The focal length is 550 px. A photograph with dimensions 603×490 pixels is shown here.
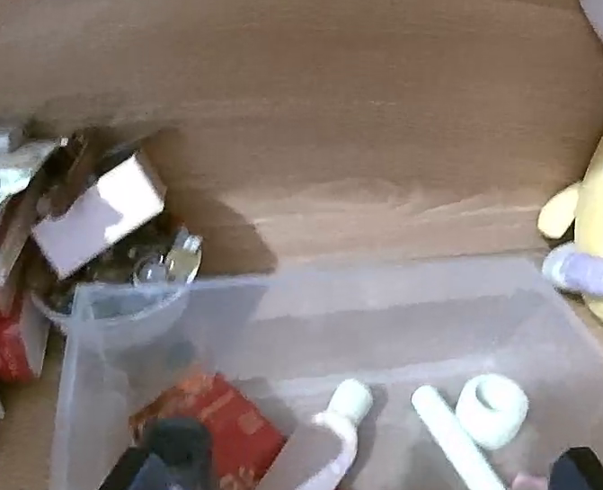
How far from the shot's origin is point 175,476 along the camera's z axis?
0.543ft

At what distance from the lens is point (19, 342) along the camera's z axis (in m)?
0.281

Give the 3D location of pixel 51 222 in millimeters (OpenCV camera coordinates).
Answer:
(-138, -15, 283)

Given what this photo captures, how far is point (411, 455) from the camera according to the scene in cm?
28.0

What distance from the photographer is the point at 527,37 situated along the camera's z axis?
1.163 ft

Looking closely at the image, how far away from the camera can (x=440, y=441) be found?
10.86 inches

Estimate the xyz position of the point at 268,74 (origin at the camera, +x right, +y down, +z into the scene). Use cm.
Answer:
(-2.3, -10.9, 34.2)

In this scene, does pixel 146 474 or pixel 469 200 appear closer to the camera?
pixel 146 474

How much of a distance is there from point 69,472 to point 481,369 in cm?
25.8

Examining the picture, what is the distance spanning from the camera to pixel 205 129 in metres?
0.354

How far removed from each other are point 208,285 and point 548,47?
0.293 meters

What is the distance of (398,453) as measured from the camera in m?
0.281

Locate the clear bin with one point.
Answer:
(585, 356)

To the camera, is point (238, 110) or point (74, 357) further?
point (238, 110)

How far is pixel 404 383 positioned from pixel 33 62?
1.004 feet

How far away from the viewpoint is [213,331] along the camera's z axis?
0.968 feet

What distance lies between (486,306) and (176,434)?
218mm

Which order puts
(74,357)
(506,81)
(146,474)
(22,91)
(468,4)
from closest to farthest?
(146,474) → (74,357) → (22,91) → (468,4) → (506,81)
